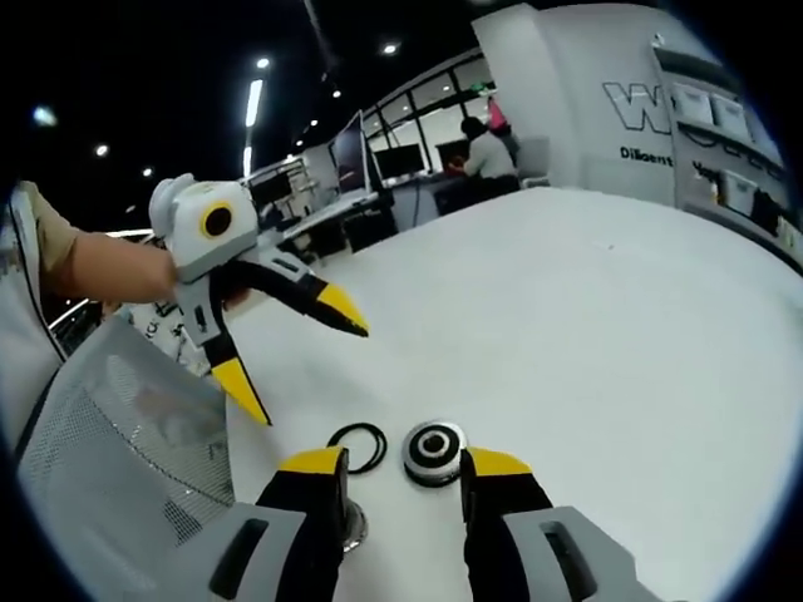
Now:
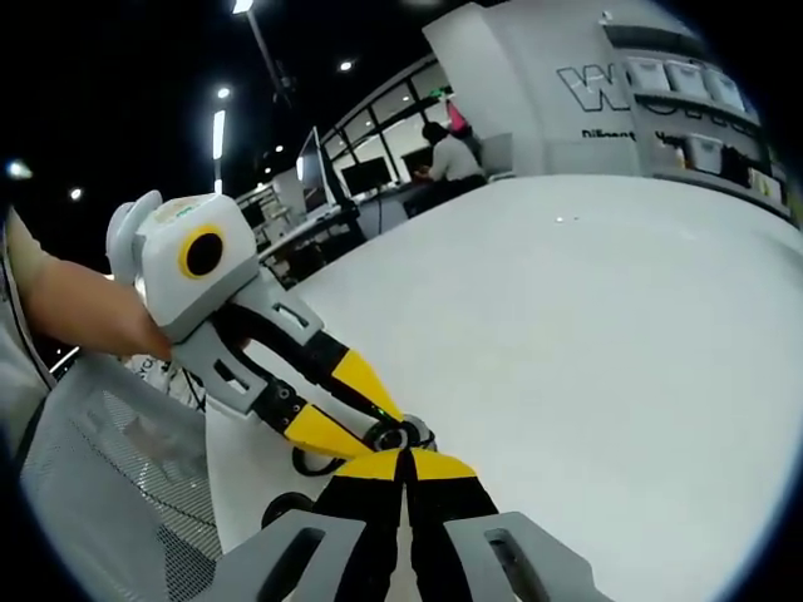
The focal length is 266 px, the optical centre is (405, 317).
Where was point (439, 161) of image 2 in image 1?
[475, 156]
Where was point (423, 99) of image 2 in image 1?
[464, 91]
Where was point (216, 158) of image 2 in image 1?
[248, 125]
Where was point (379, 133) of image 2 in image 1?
[416, 119]
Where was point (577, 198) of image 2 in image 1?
[610, 222]
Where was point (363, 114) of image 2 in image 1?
[401, 98]
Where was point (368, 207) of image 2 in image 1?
[398, 193]
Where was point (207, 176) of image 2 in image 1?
[238, 142]
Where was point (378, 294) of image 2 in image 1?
[410, 292]
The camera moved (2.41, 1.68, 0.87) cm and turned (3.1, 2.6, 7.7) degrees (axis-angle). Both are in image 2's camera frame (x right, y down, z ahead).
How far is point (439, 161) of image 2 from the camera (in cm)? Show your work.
Match in image 1: (475, 156)
Lens distortion: too large to triangulate
Depth ≈ 177.6 cm
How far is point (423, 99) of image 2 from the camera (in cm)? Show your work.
Match in image 1: (464, 91)
Lens distortion: too large to triangulate
Depth ≈ 264.1 cm
